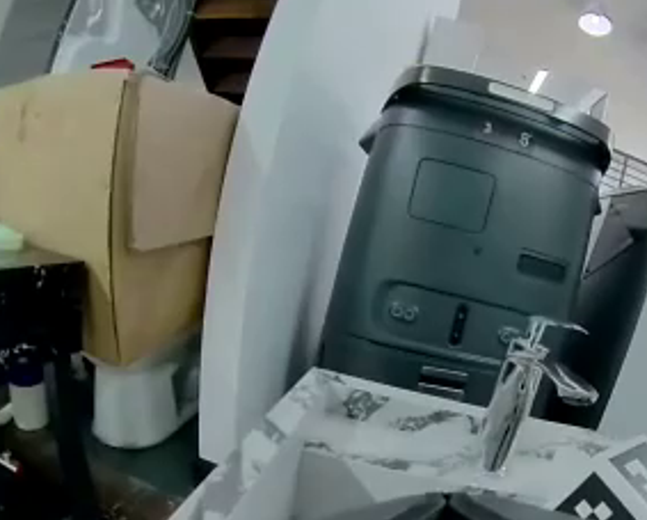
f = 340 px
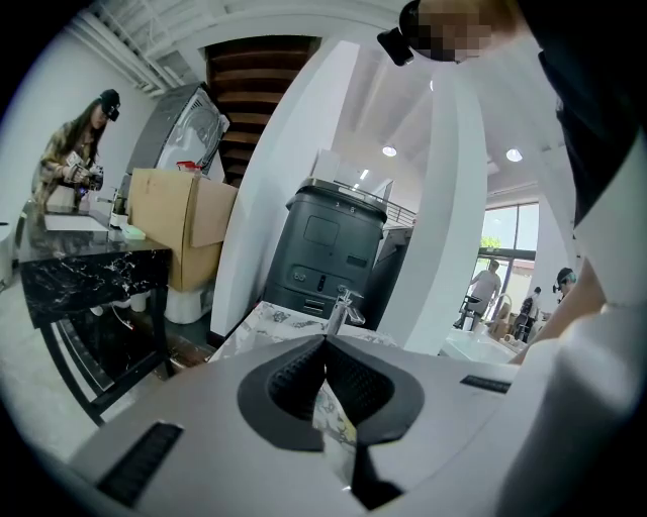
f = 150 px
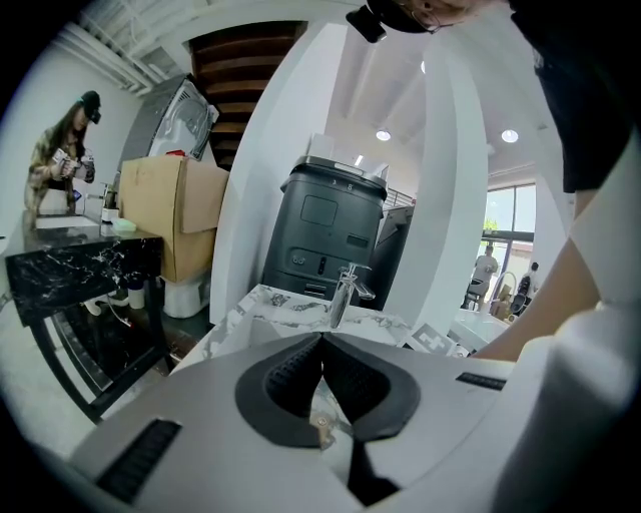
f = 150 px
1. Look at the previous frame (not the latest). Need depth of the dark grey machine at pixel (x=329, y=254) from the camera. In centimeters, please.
The distance from the camera to the dark grey machine at pixel (x=329, y=254) is 75.2cm.
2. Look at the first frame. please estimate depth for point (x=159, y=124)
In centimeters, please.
Point (x=159, y=124) is at a depth of 53.2cm.
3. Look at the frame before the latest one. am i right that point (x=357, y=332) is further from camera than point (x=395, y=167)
no
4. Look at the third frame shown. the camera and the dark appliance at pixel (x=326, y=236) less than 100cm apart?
yes
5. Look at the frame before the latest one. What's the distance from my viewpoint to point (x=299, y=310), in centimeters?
Seen from the camera, point (x=299, y=310) lies at a depth of 76.1cm.
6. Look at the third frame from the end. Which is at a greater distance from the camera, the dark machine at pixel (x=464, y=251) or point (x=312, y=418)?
Checking the dark machine at pixel (x=464, y=251) against point (x=312, y=418), the farther from the camera turns out to be the dark machine at pixel (x=464, y=251).
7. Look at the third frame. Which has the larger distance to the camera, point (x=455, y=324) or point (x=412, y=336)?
Between point (x=412, y=336) and point (x=455, y=324), the one that lies farther from the camera is point (x=455, y=324).
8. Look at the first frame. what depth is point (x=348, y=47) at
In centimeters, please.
The camera sees point (x=348, y=47) at a depth of 84.0cm.
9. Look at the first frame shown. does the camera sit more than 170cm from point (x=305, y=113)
no
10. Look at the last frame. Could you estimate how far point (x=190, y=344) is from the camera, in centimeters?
The camera is separated from point (x=190, y=344) by 59.8cm.
